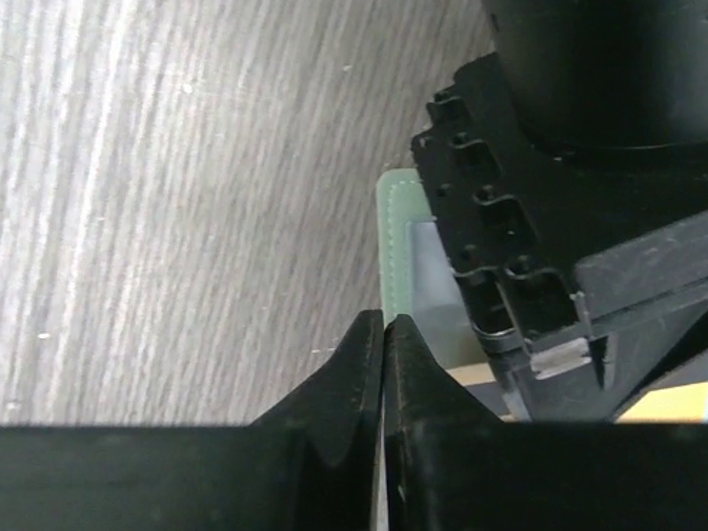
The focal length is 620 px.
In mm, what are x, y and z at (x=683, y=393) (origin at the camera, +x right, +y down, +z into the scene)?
(100, 39, 181)

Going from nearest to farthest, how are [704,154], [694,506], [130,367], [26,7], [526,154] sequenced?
1. [694,506]
2. [704,154]
3. [526,154]
4. [26,7]
5. [130,367]

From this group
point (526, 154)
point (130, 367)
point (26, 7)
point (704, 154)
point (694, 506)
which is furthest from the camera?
point (130, 367)

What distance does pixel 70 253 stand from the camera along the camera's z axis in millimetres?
162

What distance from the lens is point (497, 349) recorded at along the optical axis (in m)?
0.107

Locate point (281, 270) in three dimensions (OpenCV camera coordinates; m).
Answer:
(-0.019, 0.001, 0.168)

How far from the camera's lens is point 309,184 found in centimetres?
16.2

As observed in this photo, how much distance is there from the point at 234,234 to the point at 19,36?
0.220 ft

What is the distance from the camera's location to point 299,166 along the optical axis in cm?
16.0

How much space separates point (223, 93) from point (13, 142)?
2.02 inches

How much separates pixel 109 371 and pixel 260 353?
0.134ft

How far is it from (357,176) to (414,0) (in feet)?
0.150

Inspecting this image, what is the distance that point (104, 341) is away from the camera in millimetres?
170

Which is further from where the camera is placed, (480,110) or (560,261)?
(480,110)

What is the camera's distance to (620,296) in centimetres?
9.3

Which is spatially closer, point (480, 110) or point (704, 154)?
point (704, 154)

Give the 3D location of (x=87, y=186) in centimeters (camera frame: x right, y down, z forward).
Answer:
(-6.6, -2.0, 15.8)

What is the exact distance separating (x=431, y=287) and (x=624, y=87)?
94 millimetres

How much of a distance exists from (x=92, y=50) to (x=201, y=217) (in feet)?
0.153

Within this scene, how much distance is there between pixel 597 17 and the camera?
0.080 m

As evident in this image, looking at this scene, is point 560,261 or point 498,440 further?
point 560,261

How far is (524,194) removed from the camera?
0.338 ft

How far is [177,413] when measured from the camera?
0.179 m
